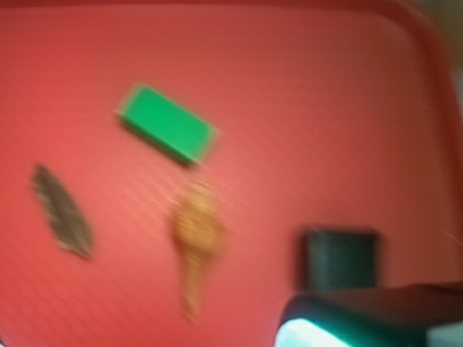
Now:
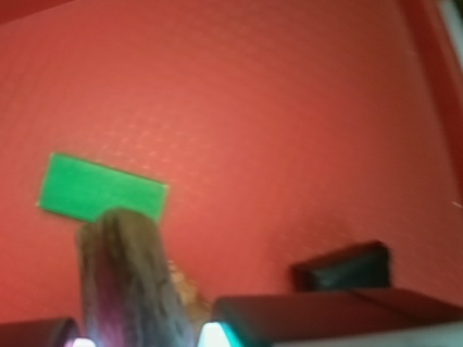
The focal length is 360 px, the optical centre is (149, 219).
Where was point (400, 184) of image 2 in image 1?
[402, 202]
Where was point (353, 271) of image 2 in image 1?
[346, 241]
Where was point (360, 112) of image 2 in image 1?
[379, 138]
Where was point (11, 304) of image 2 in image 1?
[73, 183]
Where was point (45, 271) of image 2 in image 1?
[107, 168]
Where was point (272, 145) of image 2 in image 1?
[304, 138]
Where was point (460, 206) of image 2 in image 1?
[452, 239]
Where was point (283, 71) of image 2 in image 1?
[326, 92]
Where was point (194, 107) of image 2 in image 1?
[254, 94]
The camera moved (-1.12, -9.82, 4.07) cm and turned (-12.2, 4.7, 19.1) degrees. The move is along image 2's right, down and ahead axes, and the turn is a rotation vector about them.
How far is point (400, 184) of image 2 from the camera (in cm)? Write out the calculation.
In image 1: (402, 202)
Lens distortion: too large to triangulate
Depth by eye: about 20.5 cm
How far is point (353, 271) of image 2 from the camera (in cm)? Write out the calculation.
In image 1: (346, 241)
Lens distortion: too large to triangulate
Depth by eye: about 18.3 cm
